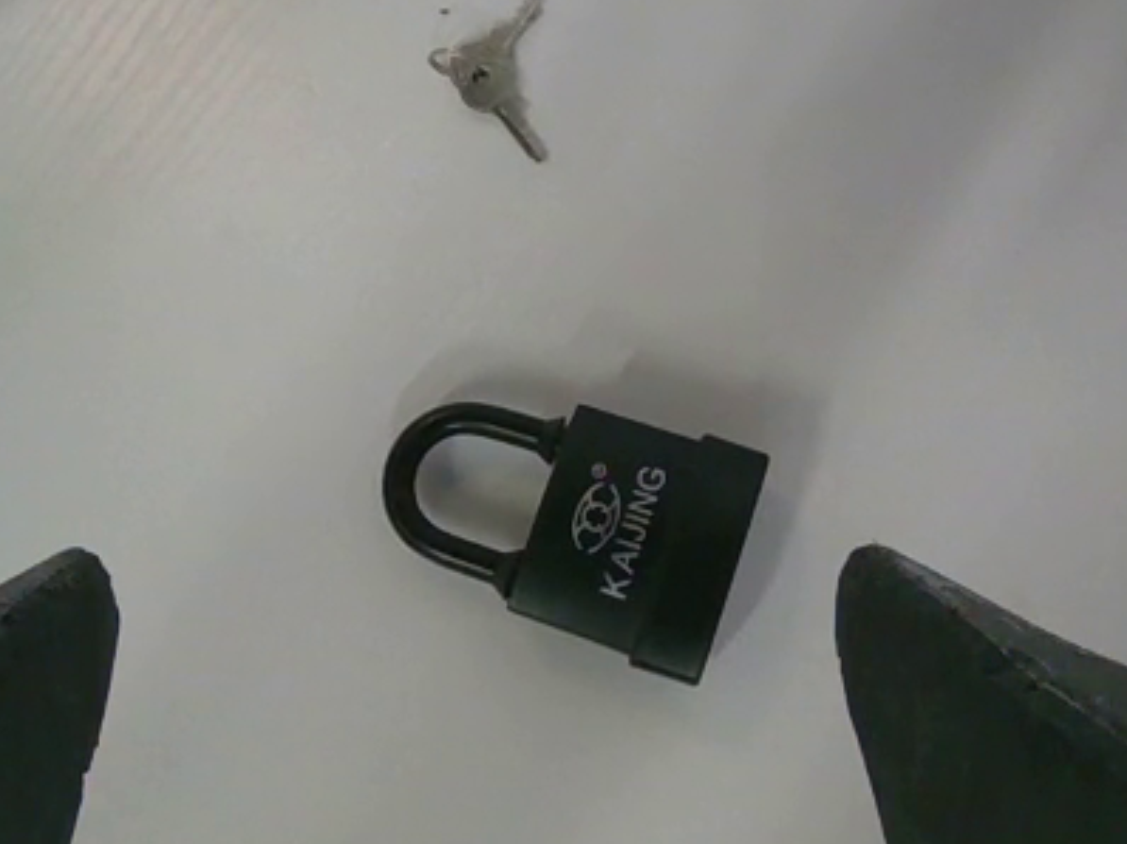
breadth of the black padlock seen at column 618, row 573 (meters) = 0.051
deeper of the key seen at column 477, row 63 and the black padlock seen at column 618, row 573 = key
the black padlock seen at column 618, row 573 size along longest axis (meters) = 0.088
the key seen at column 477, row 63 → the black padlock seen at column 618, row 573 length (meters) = 0.147
